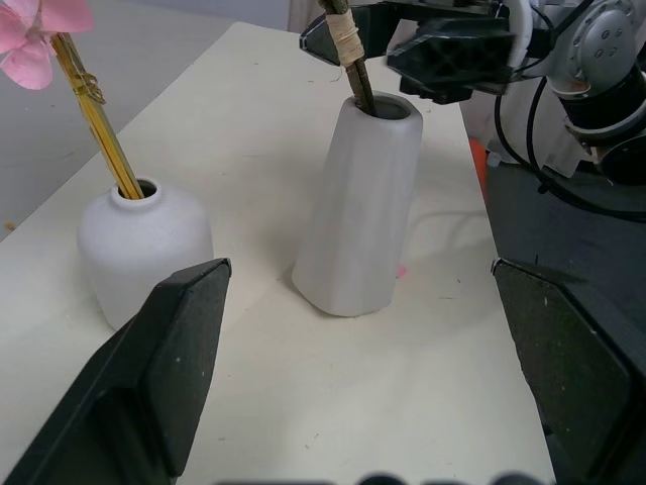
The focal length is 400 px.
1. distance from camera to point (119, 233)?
21.0 cm
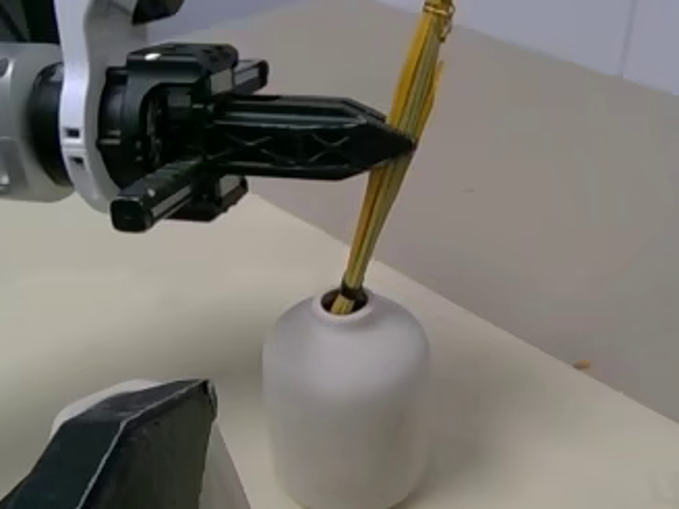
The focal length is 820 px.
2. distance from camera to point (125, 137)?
29.7 cm
